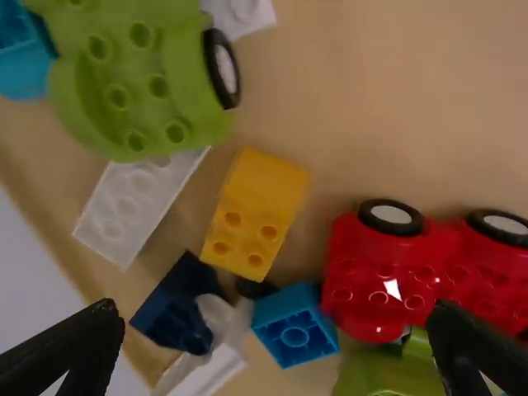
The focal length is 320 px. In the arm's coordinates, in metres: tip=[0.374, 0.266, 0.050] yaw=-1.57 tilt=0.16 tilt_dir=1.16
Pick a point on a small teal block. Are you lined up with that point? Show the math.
Small teal block: pixel (294, 326)
Where the gripper would land: (289, 237)
Error right in the image ≈ 0.004 m
Error up in the image ≈ -0.043 m
Image right, in the arm's axes = (cos(yaw), sin(yaw)) = (cos(-1.57), sin(-1.57)) = (0.001, -1.000)
Image up, in the arm's axes = (-sin(yaw), cos(yaw)) = (1.000, 0.001)
Move = error right × image right + error up × image up = 0.004 × (0.001, -1.000) + (-0.043) × (1.000, 0.001) = (-0.043, -0.004) m
Goal = tip + move = (0.374, 0.266) + (-0.043, -0.004) = (0.331, 0.262) m
Length of the move = √((-0.043)² + (-0.004)²) = 0.043 m
Lined up (within 0.02 m)? 0.043 ≥ 0.02, so no
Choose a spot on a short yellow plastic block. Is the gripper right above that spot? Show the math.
Short yellow plastic block: pixel (257, 207)
Where the gripper would land: (289, 237)
Error right in the image ≈ -0.013 m
Error up in the image ≈ 0.014 m
Image right, in the arm's axes = (cos(yaw), sin(yaw)) = (cos(-1.57), sin(-1.57)) = (0.001, -1.000)
Image up, in the arm's axes = (-sin(yaw), cos(yaw)) = (1.000, 0.001)
Move = error right × image right + error up × image up = -0.013 × (0.001, -1.000) + 0.014 × (1.000, 0.001) = (0.014, 0.013) m
Goal = tip + move = (0.374, 0.266) + (0.014, 0.013) = (0.388, 0.279) m
Length of the move = √(0.014² + 0.013²) = 0.019 m
Lined up (within 0.02 m)? 0.019 < 0.02, so yes
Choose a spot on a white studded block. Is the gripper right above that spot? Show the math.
White studded block: pixel (136, 202)
Where the gripper would land: (289, 237)
Error right in the image ≈ -0.072 m
Error up in the image ≈ 0.010 m
Image right, in the arm's axes = (cos(yaw), sin(yaw)) = (cos(-1.57), sin(-1.57)) = (0.001, -1.000)
Image up, in the arm's axes = (-sin(yaw), cos(yaw)) = (1.000, 0.001)
Move = error right × image right + error up × image up = -0.072 × (0.001, -1.000) + 0.010 × (1.000, 0.001) = (0.010, 0.072) m
Goal = tip + move = (0.374, 0.266) + (0.010, 0.072) = (0.384, 0.338) m
Length of the move = √(0.010² + 0.072²) = 0.073 m
Lined up (within 0.02 m)? 0.073 ≥ 0.02, so no
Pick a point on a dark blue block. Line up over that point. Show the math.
Dark blue block: pixel (177, 306)
Where the gripper would land: (289, 237)
Error right in the image ≈ -0.050 m
Error up in the image ≈ -0.034 m
Image right, in the arm's axes = (cos(yaw), sin(yaw)) = (cos(-1.57), sin(-1.57)) = (0.001, -1.000)
Image up, in the arm's axes = (-sin(yaw), cos(yaw)) = (1.000, 0.001)
Move = error right × image right + error up × image up = -0.050 × (0.001, -1.000) + (-0.034) × (1.000, 0.001) = (-0.034, 0.050) m
Goal = tip + move = (0.374, 0.266) + (-0.034, 0.050) = (0.340, 0.316) m
Length of the move = √((-0.034)² + 0.050²) = 0.060 m
Lined up before the move (within 0.02 m)? 0.060 ≥ 0.02, so no
